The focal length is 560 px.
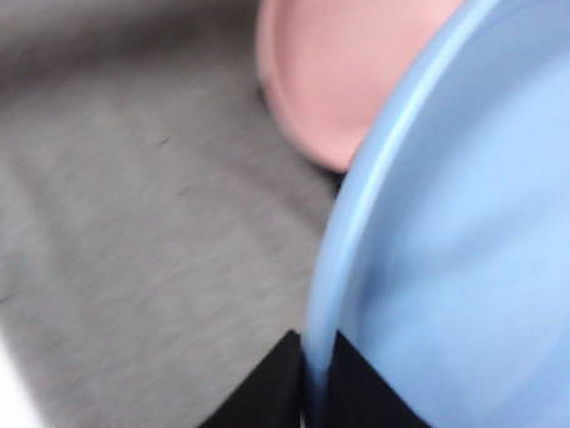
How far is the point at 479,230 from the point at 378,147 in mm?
90

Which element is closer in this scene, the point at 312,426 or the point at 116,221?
the point at 312,426

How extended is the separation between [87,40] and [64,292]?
20.6 centimetres

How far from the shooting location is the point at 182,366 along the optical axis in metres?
0.370

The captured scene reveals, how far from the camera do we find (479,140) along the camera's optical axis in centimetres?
16.1

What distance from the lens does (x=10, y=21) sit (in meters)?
0.445

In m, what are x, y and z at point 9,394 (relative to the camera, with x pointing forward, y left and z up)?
(0.344, 0.163, -0.108)

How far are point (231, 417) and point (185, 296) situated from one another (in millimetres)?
311

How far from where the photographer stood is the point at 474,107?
6.01 inches

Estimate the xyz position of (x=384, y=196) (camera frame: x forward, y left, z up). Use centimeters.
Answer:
(14.6, -2.6, 0.5)

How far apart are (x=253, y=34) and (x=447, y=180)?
1.234 feet

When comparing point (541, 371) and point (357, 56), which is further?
point (357, 56)

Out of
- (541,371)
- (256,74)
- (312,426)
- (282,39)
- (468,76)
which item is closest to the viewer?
(312,426)

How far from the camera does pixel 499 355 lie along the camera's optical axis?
195mm

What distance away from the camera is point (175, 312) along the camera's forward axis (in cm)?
38.4

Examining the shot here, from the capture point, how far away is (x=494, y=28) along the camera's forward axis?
138 millimetres

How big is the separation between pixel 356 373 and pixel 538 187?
11.4cm

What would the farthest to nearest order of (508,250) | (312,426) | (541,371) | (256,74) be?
(256,74) > (541,371) > (508,250) > (312,426)

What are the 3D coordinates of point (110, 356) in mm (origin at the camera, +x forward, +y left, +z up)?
(363, 110, -90)

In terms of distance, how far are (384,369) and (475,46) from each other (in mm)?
93

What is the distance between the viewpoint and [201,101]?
45.8 cm

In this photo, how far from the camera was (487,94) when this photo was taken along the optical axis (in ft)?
0.499

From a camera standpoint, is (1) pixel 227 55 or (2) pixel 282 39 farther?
(1) pixel 227 55
